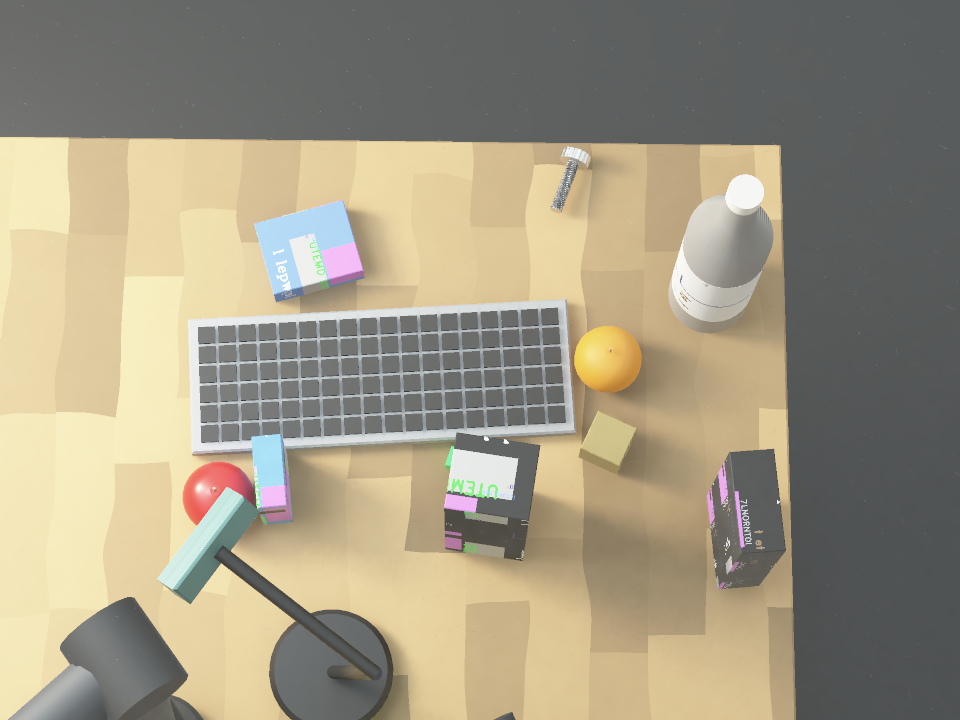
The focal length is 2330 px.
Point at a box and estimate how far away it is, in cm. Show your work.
Location: (309, 250)
Edges: (265, 262), (353, 238)
Apparent span = sqrt((353 - 265)^2 + (262 - 238)^2) = 91 px
True span: about 8.6 cm
Depth = focal length * true span / apparent span = 2330 * 8.6 / 91 = 220.2 cm
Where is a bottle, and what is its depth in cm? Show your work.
Location: (721, 257)
Edges: (683, 240), (763, 266)
Apparent span = sqrt((763 - 683)^2 + (266 - 240)^2) = 84 px
True span: about 7.3 cm
Depth = focal length * true span / apparent span = 2330 * 7.3 / 84 = 202.5 cm
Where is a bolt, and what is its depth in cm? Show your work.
Location: (573, 164)
Edges: (557, 212), (578, 149)
Apparent span = sqrt((578 - 557)^2 + (212 - 149)^2) = 66 px
True span: about 6.3 cm
Depth = focal length * true span / apparent span = 2330 * 6.3 / 66 = 222.4 cm
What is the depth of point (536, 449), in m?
1.977
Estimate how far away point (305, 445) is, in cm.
216.2
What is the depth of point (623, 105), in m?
3.034
